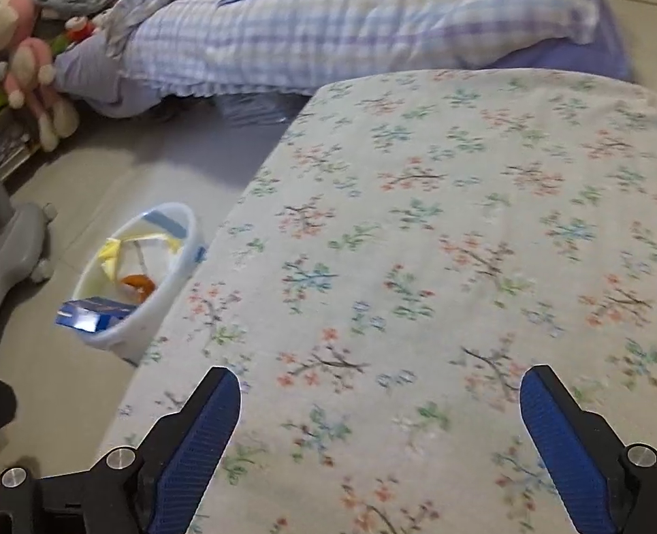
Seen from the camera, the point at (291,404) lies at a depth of 26.3 centimetres.
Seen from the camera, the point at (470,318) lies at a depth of 27.5 centimetres.
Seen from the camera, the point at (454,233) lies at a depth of 32.8 centimetres.
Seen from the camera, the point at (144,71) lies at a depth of 94.6 centimetres.
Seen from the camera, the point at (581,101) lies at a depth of 39.6 centimetres.
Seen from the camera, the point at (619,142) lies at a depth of 34.8 centimetres.
